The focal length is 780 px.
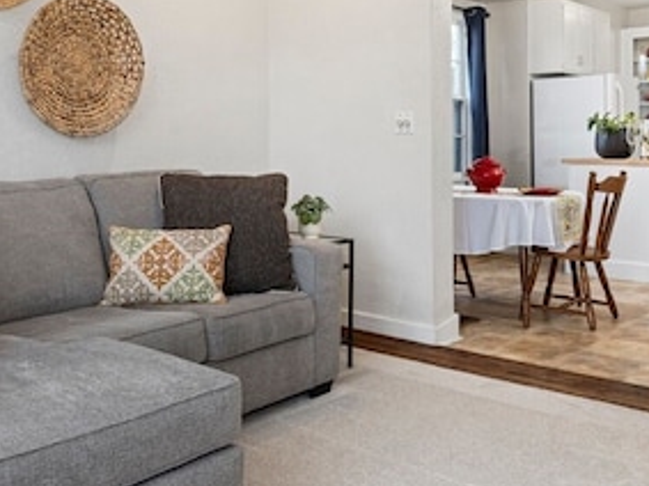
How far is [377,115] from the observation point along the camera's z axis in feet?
14.1

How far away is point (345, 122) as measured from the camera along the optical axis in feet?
14.5

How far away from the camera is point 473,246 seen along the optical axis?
4.69 meters

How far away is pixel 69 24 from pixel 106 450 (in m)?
2.42

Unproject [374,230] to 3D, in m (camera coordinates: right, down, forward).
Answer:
(0.27, -0.08, 4.39)

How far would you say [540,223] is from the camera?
4.49 metres

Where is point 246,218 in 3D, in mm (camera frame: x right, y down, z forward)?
(-329, -106, 3252)

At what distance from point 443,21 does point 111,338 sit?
2.54 meters

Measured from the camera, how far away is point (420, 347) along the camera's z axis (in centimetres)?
418

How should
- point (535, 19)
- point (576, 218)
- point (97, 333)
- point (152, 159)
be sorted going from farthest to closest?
point (535, 19) → point (576, 218) → point (152, 159) → point (97, 333)

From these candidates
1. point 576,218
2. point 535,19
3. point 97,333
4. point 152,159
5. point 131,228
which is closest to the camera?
point 97,333

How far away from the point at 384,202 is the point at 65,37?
74.5 inches

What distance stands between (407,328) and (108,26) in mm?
2210

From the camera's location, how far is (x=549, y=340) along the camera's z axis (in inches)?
172

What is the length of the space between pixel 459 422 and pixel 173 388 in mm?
1496

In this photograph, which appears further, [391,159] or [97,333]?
[391,159]

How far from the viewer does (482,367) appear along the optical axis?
3.84 meters

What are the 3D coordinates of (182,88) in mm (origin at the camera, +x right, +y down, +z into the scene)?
(-784, -852, 4187)

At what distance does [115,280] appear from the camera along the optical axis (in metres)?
3.04

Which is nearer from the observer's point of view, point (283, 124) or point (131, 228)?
point (131, 228)

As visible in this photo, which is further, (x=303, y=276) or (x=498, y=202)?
(x=498, y=202)

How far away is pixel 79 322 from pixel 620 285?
4.39 m

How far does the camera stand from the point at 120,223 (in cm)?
327
